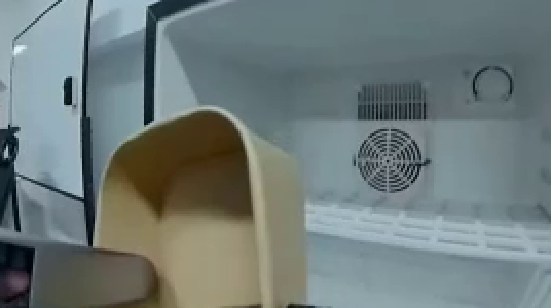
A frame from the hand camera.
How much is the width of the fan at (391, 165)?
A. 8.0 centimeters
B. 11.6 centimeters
A
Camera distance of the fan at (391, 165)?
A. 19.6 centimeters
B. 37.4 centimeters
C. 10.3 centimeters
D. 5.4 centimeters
B
